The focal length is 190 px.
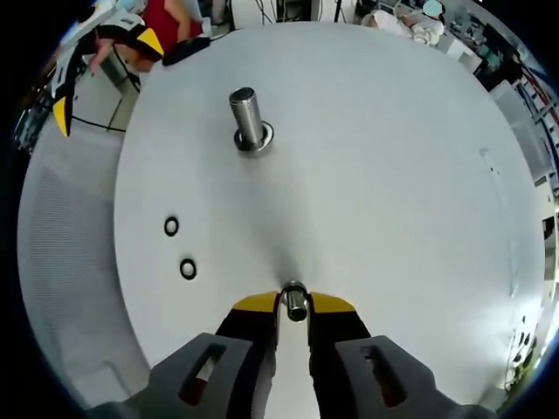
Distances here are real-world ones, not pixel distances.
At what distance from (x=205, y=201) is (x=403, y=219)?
0.18 metres

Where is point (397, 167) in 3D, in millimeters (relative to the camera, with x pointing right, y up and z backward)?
(115, 48, -163)

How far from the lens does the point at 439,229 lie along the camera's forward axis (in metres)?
0.15

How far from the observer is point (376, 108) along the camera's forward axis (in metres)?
0.18

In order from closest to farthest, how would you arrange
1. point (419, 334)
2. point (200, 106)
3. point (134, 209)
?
point (419, 334) < point (134, 209) < point (200, 106)

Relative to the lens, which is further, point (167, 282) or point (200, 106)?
point (200, 106)

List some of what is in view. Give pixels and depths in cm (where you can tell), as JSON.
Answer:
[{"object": "large bolt", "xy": [249, 117], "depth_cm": 12.0}, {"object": "small bolt", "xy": [295, 301]}]

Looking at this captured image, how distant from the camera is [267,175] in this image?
16.2 centimetres

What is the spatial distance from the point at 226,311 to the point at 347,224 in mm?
125

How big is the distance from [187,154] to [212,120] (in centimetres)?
5.1

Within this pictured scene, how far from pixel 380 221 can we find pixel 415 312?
0.10 m

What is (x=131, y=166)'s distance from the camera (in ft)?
0.57

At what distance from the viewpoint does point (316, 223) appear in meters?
0.15

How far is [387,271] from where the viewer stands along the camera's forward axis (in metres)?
0.14

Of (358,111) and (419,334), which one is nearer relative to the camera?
(419,334)

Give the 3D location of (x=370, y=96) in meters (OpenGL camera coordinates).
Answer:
(0.111, 0.154, -0.190)

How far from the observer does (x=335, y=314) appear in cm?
7.8

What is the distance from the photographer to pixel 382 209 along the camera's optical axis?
5.99 inches
